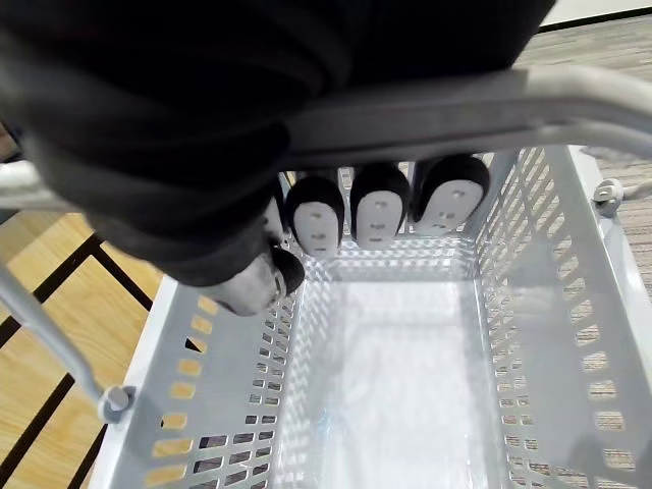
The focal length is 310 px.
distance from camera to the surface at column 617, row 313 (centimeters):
13.6
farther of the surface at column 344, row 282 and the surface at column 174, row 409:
surface at column 344, row 282
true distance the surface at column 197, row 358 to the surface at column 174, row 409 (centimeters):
3.2
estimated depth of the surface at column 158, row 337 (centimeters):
17.1
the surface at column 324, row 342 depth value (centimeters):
35.4
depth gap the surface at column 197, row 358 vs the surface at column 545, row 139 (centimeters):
13.8
